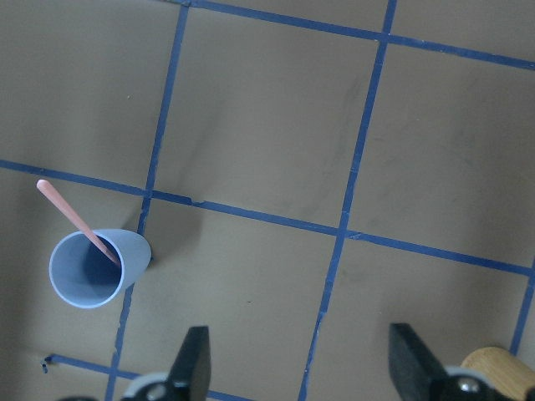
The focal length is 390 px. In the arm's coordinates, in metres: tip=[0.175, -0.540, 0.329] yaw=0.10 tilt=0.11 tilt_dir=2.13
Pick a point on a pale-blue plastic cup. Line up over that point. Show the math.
Pale-blue plastic cup: at (86, 279)
Spot straight below the gripper: (292, 247)
Error right in the picture ~ -0.235 m
Error up in the picture ~ -0.026 m
Picture right, in the arm's axes = (cos(yaw), sin(yaw)) = (cos(0.10), sin(0.10)) = (0.995, 0.100)
Picture up, in the arm's axes = (-sin(yaw), cos(yaw)) = (-0.100, 0.995)
Move = error right * picture right + error up * picture up = -0.235 * (0.995, 0.100) + (-0.026) * (-0.100, 0.995) = (-0.231, -0.049) m
New position = tip + move = (0.175, -0.540) + (-0.231, -0.049) = (-0.056, -0.589) m
Distance to move = sqrt((-0.231)**2 + (-0.049)**2) = 0.236 m
Already lined up (within 0.02 m)? 0.236 >= 0.02, so no
